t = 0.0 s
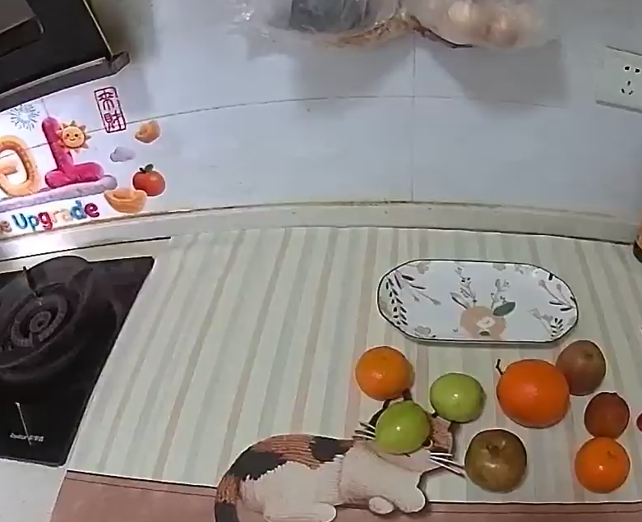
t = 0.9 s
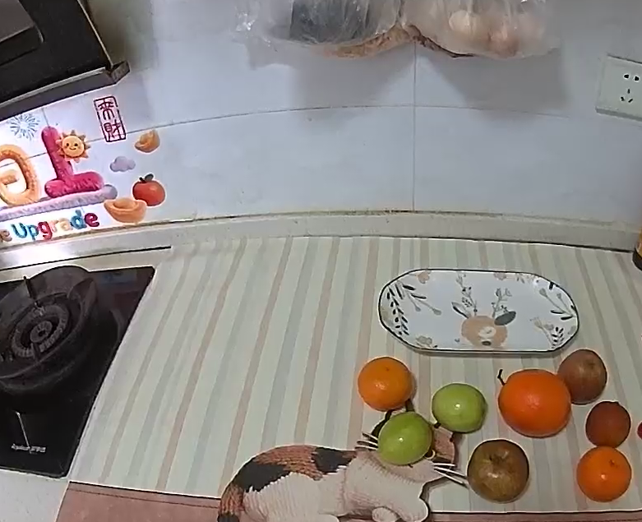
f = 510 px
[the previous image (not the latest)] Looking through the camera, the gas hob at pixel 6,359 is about 26.1 inches away.
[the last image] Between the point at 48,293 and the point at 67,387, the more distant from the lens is the point at 48,293.
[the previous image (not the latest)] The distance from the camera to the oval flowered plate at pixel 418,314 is 26.0 inches.
